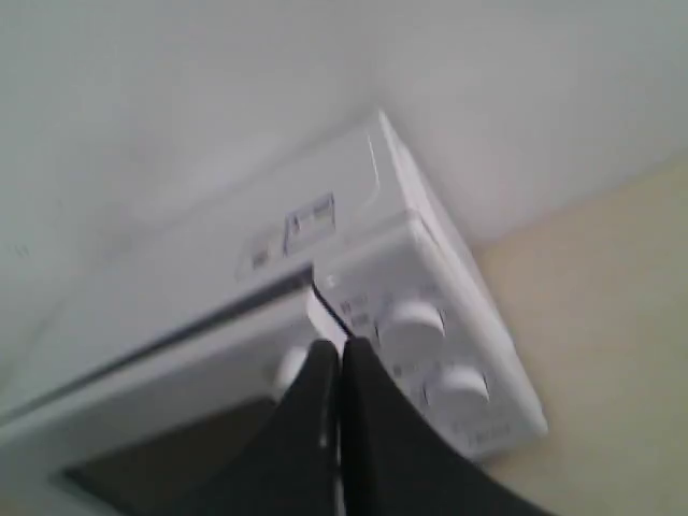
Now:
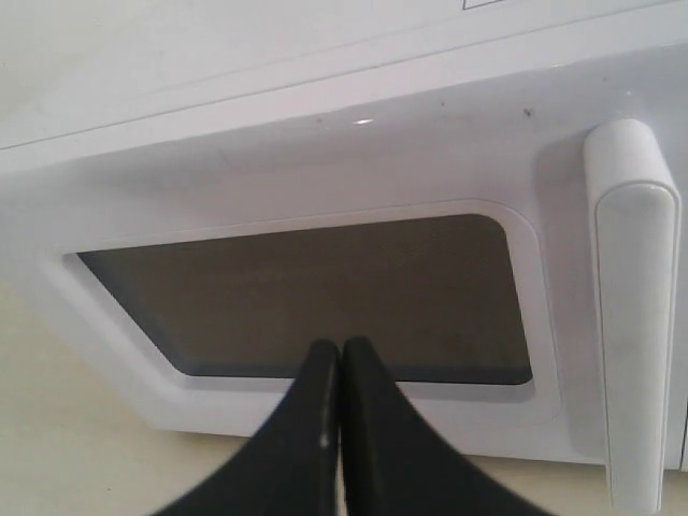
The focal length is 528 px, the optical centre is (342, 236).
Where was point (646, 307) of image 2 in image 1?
hidden
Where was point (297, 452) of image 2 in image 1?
on the gripper
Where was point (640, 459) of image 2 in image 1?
hidden
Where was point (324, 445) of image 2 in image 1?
on the gripper
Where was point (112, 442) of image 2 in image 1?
out of view
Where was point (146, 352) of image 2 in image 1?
out of view
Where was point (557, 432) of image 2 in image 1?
hidden
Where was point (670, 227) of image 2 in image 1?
hidden
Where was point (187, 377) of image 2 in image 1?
out of view
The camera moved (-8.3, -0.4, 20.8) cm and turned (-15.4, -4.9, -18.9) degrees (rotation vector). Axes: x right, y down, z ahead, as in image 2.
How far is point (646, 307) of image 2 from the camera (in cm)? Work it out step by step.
Match in image 1: hidden, so can't triangulate
Depth by eye ≈ 16.1 cm
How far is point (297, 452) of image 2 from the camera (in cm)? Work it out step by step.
Match in image 1: it moves with the camera, so can't triangulate
Depth by eye ≈ 7.3 cm
